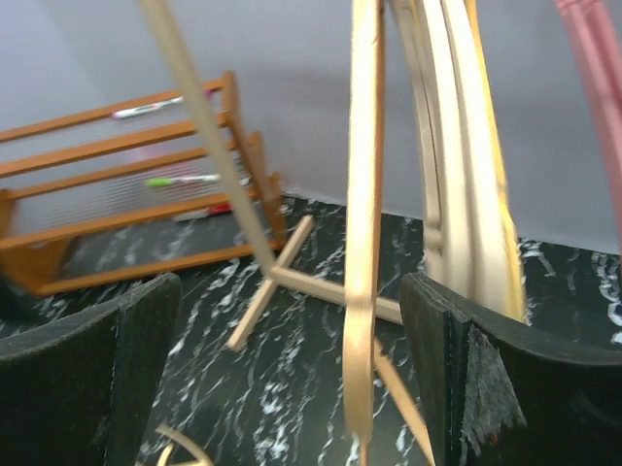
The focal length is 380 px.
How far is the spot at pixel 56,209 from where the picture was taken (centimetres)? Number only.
66
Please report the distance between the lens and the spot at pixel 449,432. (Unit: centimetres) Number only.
10
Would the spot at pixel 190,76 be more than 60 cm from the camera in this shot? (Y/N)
N
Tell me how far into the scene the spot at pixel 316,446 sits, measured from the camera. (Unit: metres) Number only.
0.50
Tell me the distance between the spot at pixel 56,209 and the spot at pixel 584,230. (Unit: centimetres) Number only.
87
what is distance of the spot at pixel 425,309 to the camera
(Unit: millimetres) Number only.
123
